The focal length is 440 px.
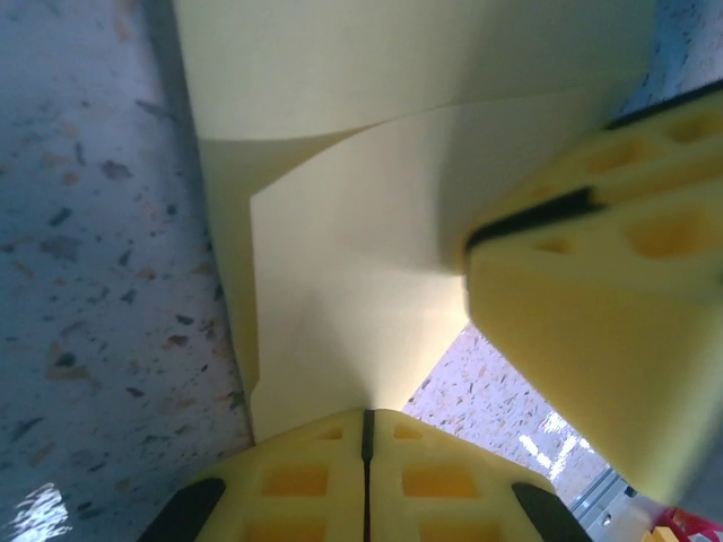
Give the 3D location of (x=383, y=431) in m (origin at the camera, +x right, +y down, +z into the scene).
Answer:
(0.004, 0.028, 0.077)

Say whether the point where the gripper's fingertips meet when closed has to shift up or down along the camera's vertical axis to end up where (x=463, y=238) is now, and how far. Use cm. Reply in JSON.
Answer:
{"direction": "up", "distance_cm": 4.0}

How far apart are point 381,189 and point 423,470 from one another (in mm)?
45

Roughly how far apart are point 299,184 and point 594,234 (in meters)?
0.042

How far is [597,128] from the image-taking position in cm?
9.4

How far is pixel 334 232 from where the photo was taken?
6.7cm

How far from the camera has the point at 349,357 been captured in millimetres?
80

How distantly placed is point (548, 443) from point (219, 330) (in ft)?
0.545

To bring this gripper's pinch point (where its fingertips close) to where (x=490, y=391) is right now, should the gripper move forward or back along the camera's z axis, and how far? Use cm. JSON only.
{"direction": "forward", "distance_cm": 3.4}

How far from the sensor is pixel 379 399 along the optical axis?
0.299 feet

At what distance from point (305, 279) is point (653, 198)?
0.168 feet

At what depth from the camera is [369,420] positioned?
82 mm

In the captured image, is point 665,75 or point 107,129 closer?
point 107,129

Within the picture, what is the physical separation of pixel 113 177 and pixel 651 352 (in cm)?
6.3

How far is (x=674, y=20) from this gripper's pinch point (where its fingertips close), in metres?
0.121

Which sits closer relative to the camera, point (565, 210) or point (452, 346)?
point (565, 210)

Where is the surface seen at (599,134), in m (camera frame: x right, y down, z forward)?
(0.048, -0.027, 0.088)

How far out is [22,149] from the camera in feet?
0.136

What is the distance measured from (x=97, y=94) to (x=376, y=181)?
38 millimetres

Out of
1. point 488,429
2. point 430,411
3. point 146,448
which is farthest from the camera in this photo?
point 488,429

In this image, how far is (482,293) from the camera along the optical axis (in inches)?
2.85

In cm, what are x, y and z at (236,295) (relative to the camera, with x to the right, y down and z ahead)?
(-1.7, 0.3, 6.1)

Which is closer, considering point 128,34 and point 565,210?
point 128,34

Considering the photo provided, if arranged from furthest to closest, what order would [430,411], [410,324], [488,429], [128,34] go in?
[488,429], [430,411], [410,324], [128,34]

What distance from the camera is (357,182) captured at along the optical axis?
66 millimetres

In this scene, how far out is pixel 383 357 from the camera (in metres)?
0.086

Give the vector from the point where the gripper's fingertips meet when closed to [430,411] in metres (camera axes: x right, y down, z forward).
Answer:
(0.016, 0.001, 0.017)
